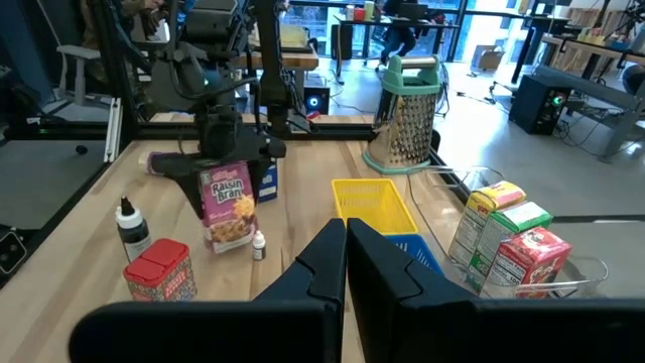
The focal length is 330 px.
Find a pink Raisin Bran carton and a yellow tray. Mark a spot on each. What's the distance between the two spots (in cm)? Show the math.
Pink Raisin Bran carton: at (229, 220), depth ≈ 47.0 cm
Yellow tray: at (368, 198), depth ≈ 60.4 cm
Gap in the image plane ≈ 22.0 cm
Depth gap = 60.4 - 47.0 = 13.4 cm
Straight-line distance = √(gap in the image plane² + depth gap²) = √(22.0² + 13.4²) = 25.8 cm
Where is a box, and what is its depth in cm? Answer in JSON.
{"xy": [529, 260], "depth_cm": 34.3}
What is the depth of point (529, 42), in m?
3.515
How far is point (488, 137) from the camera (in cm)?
303.4
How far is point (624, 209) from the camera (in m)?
2.139
